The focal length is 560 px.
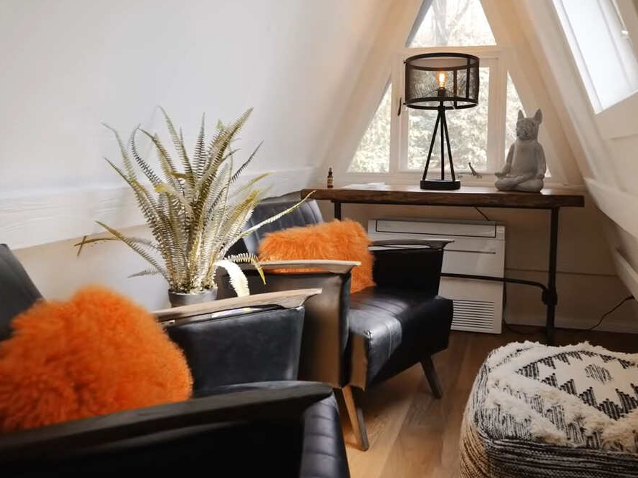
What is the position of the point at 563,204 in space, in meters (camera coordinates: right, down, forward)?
(1.19, -0.17, 2.61)

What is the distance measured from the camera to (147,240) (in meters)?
2.40

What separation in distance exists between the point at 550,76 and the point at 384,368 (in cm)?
199

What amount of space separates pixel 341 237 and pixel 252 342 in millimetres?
934

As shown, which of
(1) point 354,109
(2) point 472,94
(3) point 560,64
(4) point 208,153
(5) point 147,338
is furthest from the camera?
(1) point 354,109

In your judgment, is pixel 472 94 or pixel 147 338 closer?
pixel 147 338

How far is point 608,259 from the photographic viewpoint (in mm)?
3139

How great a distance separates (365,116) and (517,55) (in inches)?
39.3

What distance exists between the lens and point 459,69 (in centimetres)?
284

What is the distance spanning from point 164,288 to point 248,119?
0.84m

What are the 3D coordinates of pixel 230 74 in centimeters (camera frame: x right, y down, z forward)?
(-34, -66, 227)

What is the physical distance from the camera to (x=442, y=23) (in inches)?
133

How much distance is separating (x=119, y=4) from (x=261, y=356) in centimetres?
101

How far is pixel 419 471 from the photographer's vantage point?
1.88 meters

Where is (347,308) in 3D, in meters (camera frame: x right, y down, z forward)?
(0.11, 0.23, 1.90)

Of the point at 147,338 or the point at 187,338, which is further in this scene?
the point at 187,338

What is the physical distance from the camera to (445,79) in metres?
2.87

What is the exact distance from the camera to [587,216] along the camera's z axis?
3.16m

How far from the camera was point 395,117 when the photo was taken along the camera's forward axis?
11.6ft

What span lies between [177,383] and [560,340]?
2.49 m

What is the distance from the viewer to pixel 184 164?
1944mm

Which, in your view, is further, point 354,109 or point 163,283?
point 354,109

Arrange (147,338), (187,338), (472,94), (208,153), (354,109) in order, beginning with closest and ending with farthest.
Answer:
(147,338)
(187,338)
(208,153)
(472,94)
(354,109)
